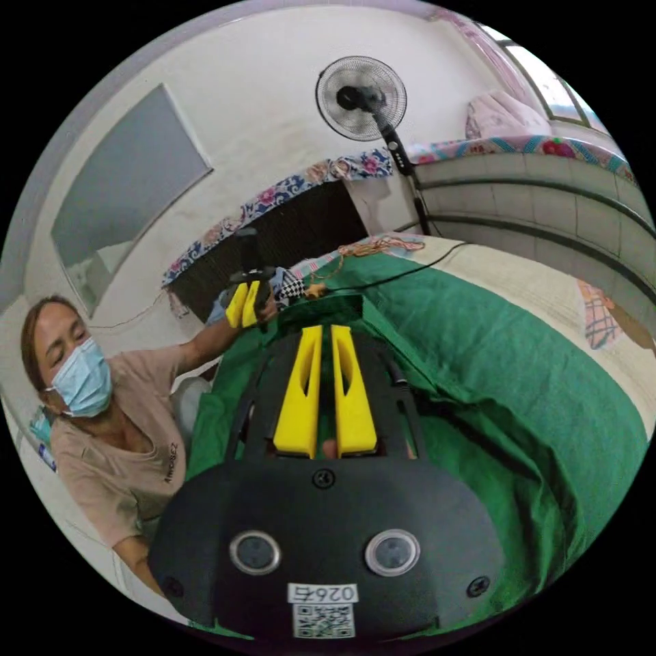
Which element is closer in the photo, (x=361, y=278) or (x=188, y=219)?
(x=361, y=278)

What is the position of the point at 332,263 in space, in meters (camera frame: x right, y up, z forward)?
(0.023, 0.345, 0.941)

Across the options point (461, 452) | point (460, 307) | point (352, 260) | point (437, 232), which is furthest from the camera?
point (437, 232)

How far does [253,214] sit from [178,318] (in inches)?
41.89

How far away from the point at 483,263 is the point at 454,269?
9.3 centimetres

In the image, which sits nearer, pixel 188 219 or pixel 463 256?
pixel 463 256

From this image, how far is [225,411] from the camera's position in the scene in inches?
17.10

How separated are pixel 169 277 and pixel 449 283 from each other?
1.59 m

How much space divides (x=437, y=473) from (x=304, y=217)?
1.28 meters

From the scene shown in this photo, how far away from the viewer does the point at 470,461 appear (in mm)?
150

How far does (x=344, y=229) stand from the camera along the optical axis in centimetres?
115.5

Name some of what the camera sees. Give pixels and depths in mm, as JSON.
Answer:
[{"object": "shirt", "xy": [478, 383], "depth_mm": 219}]

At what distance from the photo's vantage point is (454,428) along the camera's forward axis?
18.7 cm

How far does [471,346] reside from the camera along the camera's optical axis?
0.26 metres

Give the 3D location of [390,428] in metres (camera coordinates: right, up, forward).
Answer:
(0.023, -0.036, 0.062)

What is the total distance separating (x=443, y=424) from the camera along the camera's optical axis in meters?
0.20

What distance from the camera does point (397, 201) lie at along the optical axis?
1.25 metres

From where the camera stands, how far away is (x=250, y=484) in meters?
0.04
